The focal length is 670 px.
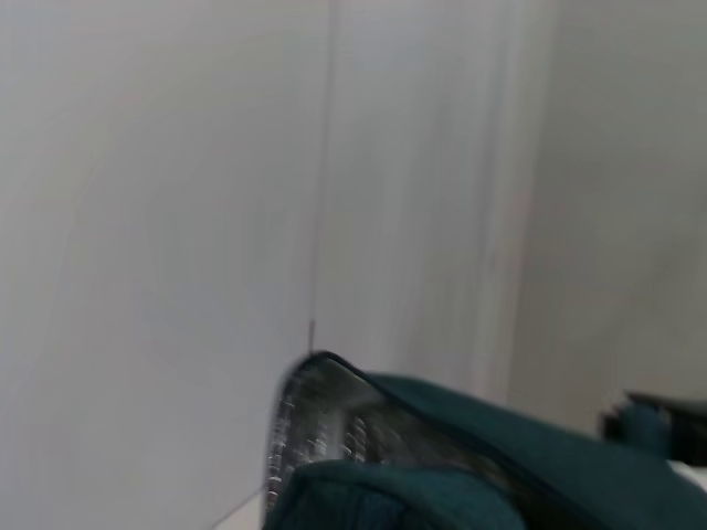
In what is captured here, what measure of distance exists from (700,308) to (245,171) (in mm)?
1329

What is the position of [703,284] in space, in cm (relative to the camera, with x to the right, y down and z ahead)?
(78.8, 3.6, 150.2)

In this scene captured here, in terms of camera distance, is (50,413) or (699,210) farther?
(699,210)

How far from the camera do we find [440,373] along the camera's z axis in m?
1.095

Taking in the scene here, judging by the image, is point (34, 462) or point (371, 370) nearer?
point (34, 462)

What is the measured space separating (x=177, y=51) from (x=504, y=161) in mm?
924

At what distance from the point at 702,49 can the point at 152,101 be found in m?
1.412

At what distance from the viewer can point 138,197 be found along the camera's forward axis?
0.416 m

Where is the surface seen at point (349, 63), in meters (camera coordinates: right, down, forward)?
(0.003, -0.192, 0.631)

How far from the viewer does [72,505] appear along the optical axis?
40.9cm

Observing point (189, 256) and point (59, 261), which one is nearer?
point (59, 261)

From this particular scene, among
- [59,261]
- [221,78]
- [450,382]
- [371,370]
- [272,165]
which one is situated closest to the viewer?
[59,261]

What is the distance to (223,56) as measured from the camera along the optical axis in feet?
1.529

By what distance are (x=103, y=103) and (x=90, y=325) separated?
0.421 ft

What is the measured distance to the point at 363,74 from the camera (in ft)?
2.179

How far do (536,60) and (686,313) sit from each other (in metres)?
0.662

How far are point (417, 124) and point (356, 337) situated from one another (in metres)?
0.269

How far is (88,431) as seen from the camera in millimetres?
412

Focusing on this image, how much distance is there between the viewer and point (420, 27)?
2.525 ft

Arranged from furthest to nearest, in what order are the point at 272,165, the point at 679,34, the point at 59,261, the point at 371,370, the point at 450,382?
the point at 679,34
the point at 450,382
the point at 371,370
the point at 272,165
the point at 59,261

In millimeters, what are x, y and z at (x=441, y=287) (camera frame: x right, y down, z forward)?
(145, 30, 1023)

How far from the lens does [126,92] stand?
0.394 meters

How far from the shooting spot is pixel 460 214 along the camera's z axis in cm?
105.1
